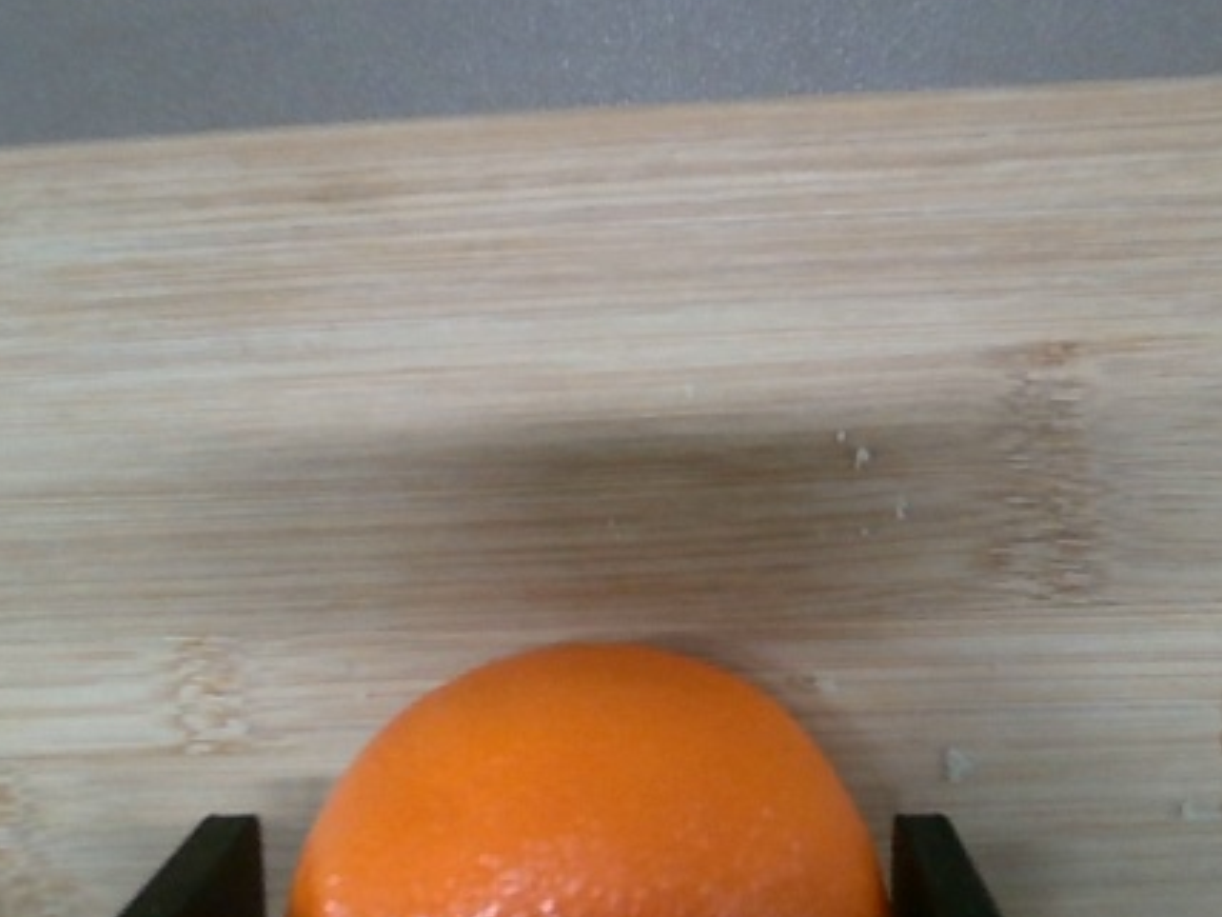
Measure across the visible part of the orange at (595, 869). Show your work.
Actual size ≈ 6.8 cm
Edges: (298, 869), (877, 869)
Size in the image = 877 − 298 = 579 px
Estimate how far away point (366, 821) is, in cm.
12.8
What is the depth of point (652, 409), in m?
0.16
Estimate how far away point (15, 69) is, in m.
0.17
